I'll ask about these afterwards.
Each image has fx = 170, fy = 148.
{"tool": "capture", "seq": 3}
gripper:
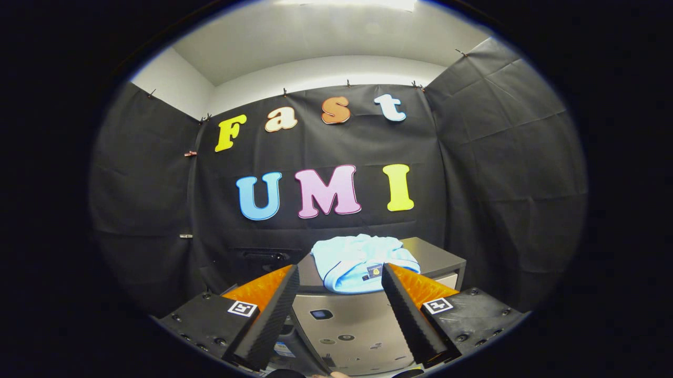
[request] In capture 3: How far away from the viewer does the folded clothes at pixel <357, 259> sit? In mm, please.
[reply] about 354 millimetres
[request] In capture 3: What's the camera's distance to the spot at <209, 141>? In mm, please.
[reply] about 1067 millimetres
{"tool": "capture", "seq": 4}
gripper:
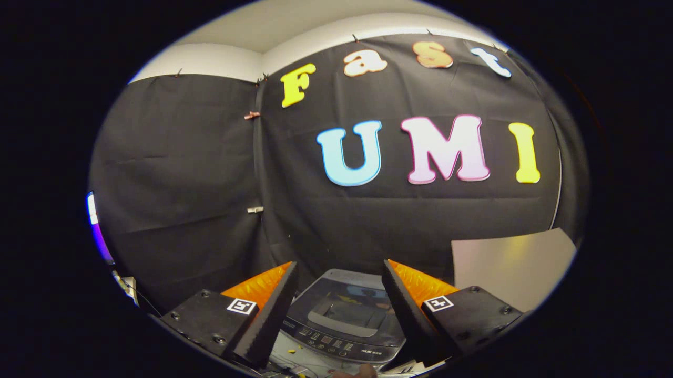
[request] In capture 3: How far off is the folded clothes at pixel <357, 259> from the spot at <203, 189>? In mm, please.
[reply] about 1292 millimetres
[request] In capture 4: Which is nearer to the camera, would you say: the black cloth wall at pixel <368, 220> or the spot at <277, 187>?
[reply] the black cloth wall at pixel <368, 220>
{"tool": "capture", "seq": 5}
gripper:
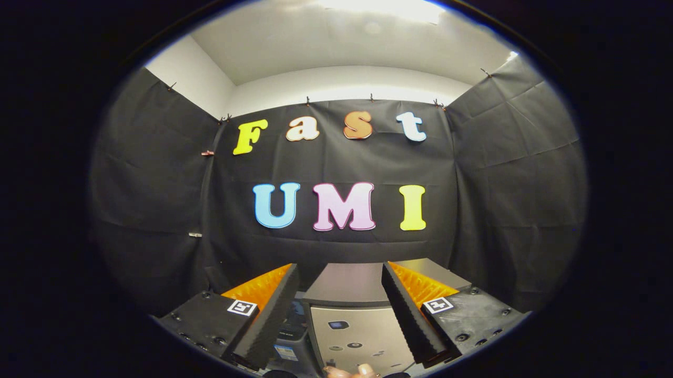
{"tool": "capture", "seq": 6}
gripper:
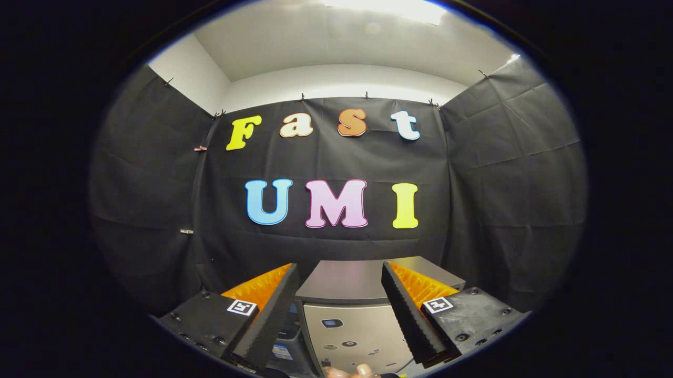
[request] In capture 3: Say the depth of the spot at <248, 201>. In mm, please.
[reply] about 986 millimetres
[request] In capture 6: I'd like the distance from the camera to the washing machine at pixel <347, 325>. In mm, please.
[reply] about 304 millimetres
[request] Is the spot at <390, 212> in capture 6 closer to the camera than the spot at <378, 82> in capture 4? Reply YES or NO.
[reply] NO
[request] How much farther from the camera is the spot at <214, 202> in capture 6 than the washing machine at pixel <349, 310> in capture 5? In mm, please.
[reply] 700 millimetres
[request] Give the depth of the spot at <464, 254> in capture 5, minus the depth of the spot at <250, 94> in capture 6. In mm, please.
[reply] -450 millimetres
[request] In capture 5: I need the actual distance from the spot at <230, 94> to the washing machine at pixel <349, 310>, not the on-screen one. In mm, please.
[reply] about 2533 millimetres
